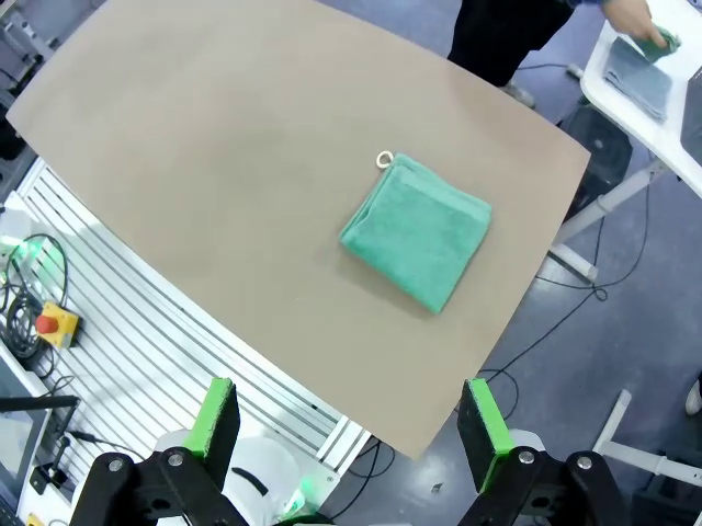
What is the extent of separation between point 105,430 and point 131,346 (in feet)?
0.627

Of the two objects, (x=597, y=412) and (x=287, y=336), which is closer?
(x=287, y=336)

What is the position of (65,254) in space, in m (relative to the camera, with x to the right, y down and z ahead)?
(-0.645, -0.040, 0.728)

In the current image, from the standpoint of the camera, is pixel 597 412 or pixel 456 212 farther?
pixel 597 412

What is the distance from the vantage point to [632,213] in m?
1.508

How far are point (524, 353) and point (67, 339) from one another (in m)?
1.466

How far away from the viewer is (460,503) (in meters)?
1.328

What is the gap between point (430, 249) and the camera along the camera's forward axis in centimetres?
54.7

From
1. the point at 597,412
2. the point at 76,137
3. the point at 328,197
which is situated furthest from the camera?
the point at 597,412

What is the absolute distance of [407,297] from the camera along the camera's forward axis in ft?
1.841

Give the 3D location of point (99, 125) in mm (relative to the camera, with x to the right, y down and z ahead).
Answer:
(-504, -293, 640)

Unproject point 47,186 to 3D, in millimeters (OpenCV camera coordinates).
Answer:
(-764, -215, 770)

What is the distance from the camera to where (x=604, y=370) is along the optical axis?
4.506 ft

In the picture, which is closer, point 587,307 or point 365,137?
point 365,137

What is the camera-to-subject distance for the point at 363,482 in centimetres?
136.2

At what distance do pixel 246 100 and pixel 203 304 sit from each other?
1.173ft

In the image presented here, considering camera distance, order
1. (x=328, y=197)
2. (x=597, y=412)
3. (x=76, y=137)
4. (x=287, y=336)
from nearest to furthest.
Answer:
1. (x=287, y=336)
2. (x=328, y=197)
3. (x=76, y=137)
4. (x=597, y=412)

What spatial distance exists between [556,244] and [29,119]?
1.758 meters

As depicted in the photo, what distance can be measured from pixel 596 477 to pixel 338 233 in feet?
1.712

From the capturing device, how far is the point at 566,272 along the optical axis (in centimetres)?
146.9

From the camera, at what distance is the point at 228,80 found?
2.120 feet

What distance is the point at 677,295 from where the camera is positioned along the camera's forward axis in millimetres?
1416

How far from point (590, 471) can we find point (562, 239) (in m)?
1.471
